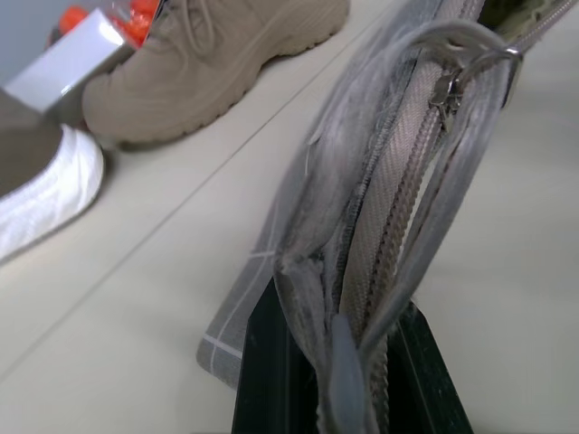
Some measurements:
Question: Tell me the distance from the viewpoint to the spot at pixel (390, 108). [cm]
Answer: About 6.9 cm.

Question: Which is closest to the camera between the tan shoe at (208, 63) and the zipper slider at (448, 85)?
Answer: That would be the zipper slider.

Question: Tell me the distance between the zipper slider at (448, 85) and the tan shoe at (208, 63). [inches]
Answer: My estimate is 10.1 in.

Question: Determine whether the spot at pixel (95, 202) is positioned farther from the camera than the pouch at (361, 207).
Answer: Yes

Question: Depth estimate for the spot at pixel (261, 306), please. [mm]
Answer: Approximately 65 mm.

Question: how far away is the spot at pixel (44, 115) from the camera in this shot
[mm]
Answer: It's roughly 271 mm from the lens.

